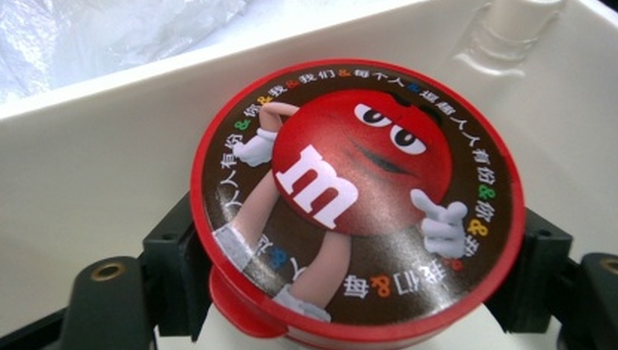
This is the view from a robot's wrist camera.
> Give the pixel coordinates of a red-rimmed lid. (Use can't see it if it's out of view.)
359,203
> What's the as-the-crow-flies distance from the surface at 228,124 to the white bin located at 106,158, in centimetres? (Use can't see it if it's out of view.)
4.3cm
